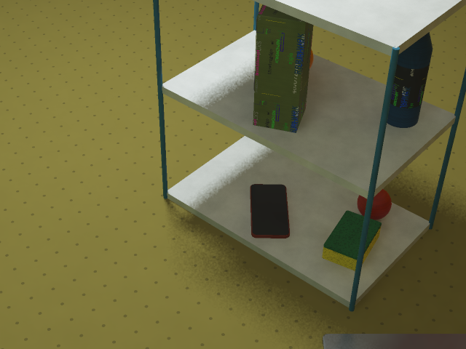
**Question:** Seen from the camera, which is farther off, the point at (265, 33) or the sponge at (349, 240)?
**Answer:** The sponge at (349, 240) is further.

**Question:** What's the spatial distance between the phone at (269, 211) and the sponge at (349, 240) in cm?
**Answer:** Looks like 17 centimetres.

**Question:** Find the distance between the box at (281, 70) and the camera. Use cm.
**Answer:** Roughly 123 centimetres.

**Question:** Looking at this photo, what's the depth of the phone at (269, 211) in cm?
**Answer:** The camera is 151 centimetres from the phone at (269, 211).

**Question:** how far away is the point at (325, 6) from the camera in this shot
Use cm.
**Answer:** 111 centimetres or so.

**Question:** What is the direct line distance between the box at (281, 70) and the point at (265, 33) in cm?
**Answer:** Looks like 7 centimetres.

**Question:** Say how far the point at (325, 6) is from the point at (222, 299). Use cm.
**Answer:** approx 54 centimetres

